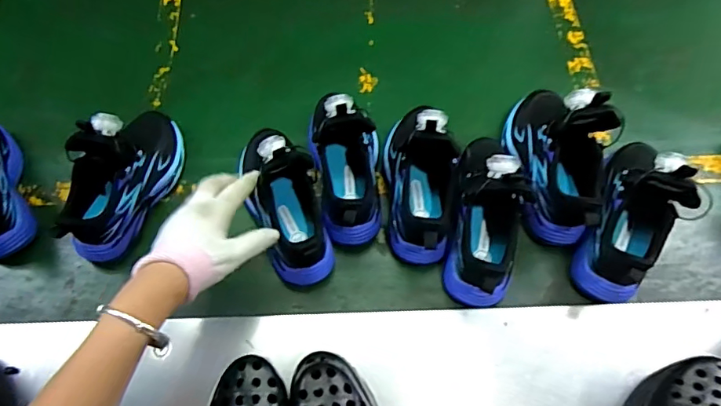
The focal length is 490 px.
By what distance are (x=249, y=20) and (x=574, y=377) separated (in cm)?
64.1

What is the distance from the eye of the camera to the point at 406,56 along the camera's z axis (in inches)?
28.66

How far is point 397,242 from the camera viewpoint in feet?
1.837

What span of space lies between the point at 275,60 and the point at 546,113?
1.213ft

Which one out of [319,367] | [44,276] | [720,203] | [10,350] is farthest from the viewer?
[720,203]

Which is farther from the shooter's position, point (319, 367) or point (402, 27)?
point (402, 27)

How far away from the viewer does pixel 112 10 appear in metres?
0.807

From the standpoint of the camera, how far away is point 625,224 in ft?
1.874

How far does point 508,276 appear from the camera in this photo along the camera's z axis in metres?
0.535

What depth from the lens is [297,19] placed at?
0.756m

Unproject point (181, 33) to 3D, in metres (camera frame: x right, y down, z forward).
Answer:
(-0.272, -0.255, 0.738)

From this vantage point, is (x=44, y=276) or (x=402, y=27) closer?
(x=44, y=276)

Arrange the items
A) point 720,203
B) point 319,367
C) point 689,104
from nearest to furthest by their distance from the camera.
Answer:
point 319,367 → point 720,203 → point 689,104

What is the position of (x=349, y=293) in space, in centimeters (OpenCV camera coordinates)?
(-1.4, 10.4, 56.0)

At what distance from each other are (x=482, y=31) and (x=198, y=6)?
43.6 cm

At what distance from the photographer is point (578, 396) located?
1.622ft

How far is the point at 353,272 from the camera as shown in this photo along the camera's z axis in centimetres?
57.7

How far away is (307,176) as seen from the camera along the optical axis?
1.736 ft

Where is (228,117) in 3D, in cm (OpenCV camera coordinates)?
(-17.7, -11.3, 65.0)

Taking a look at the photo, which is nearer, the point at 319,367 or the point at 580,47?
the point at 319,367

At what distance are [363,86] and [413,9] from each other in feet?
0.566

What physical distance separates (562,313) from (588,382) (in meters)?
0.079

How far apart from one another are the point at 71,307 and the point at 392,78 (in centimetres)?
50.3
